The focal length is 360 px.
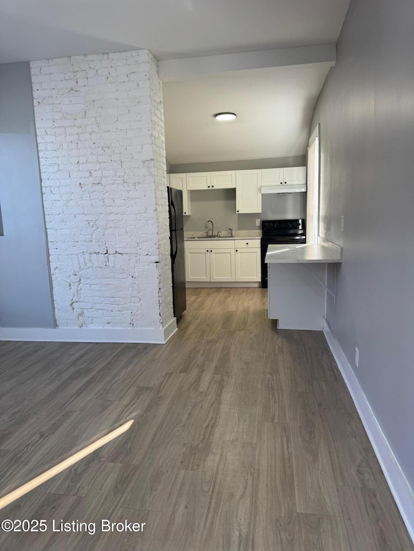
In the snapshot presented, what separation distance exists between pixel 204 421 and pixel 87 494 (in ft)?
2.58

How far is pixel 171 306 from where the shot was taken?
4066 millimetres

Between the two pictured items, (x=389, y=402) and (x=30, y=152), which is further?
(x=30, y=152)

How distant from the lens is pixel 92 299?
3781 mm

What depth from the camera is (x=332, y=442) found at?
1966 millimetres

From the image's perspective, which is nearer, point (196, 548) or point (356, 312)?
point (196, 548)

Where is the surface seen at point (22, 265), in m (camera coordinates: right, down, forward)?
(-1.95, -0.10, 3.83)

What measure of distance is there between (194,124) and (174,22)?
2.37m

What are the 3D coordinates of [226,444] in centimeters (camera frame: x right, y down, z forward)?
(11, 93, 199)

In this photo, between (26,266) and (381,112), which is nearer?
(381,112)

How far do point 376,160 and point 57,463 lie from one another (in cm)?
233

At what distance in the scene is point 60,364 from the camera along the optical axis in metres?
3.23

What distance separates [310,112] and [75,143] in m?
3.14

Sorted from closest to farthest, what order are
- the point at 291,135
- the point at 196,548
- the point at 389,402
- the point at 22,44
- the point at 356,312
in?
1. the point at 196,548
2. the point at 389,402
3. the point at 356,312
4. the point at 22,44
5. the point at 291,135

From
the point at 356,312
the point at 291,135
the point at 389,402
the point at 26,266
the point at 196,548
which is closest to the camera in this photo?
the point at 196,548

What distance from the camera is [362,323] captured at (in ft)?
7.38

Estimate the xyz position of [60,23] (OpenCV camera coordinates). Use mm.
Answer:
(-1157, -1993, 2855)

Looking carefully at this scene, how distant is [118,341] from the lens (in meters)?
3.77

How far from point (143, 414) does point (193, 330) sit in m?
1.80

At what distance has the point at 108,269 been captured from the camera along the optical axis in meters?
3.70

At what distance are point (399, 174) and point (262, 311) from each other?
3.39 metres

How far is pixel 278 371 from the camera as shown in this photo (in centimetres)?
290

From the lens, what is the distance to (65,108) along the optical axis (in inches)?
139
